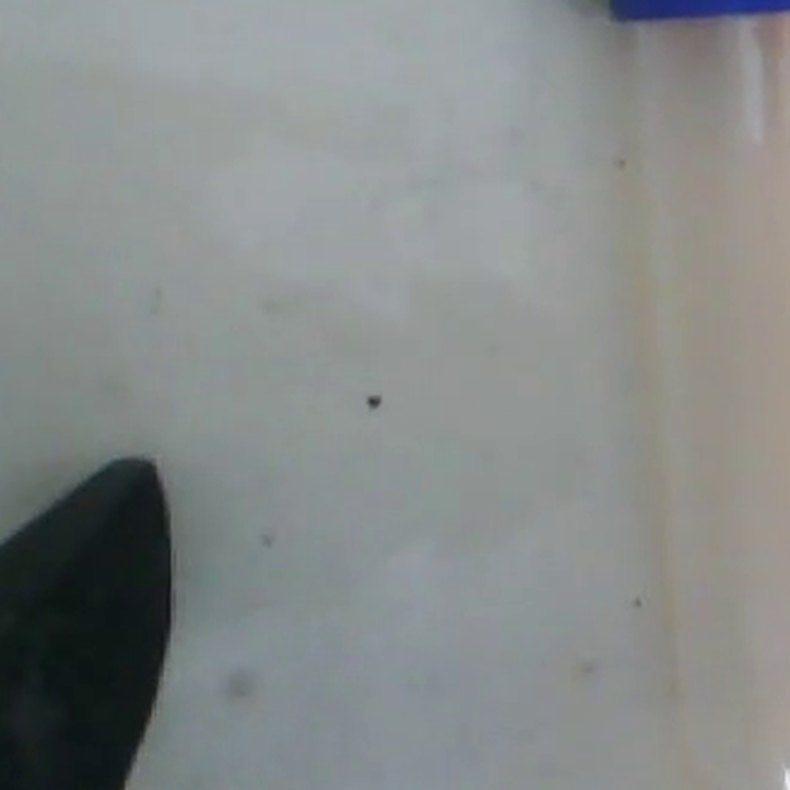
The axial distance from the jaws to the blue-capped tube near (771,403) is 0.029m.
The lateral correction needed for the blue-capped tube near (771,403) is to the right.
